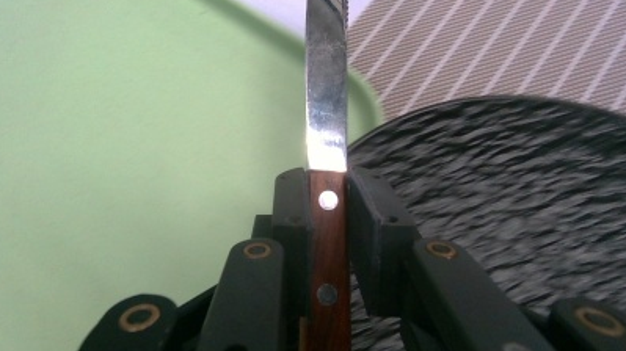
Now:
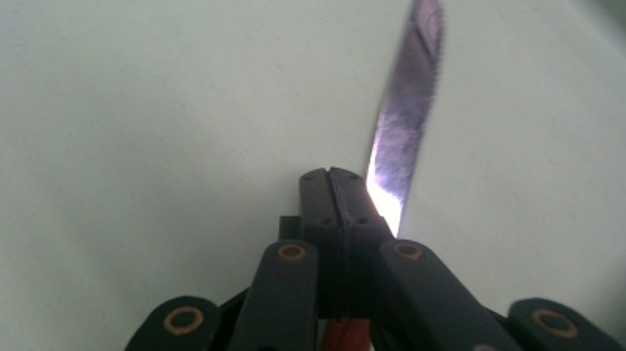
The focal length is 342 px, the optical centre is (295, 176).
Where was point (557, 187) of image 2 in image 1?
[238, 146]
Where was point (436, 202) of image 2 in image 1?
[162, 179]
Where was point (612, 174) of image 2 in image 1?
[271, 128]
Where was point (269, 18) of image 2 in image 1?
[43, 93]
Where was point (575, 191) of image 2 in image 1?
[250, 146]
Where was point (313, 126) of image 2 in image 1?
[77, 153]
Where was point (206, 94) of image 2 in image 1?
[6, 152]
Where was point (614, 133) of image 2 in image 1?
[269, 103]
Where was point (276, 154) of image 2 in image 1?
[56, 177]
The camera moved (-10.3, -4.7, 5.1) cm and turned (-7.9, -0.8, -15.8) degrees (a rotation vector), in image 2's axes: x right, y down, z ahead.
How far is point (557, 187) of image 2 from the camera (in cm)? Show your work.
In image 1: (238, 146)
Lens distortion: small
Corrected for the turn = (238, 146) rotated by (7.9, 0.8, 15.8) degrees = (259, 84)
Disparity in x = 259 - 557 = -298 px
Pixels from centre = 259 - 295 = -36 px
Depth = (focal length * move right - pixels from centre * move ahead) / disparity = (342 * (-10.3) - (-36) * 5.1) / (-298) = (-3522.6 - (-183.6)) / (-298) = -3339 / (-298) = 11.2 cm
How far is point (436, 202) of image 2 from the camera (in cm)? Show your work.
In image 1: (162, 179)
Lens distortion: small
Corrected for the turn = (162, 179) rotated by (7.9, 0.8, 15.8) degrees = (176, 96)
Disparity in x = 176 - 436 = -260 px
Pixels from centre = 176 - 295 = -119 px
Depth = (focal length * move right - pixels from centre * move ahead) / disparity = (342 * (-10.3) - (-119) * 5.1) / (-260) = (-3522.6 - (-606.9)) / (-260) = -2915.7 / (-260) = 11.2 cm
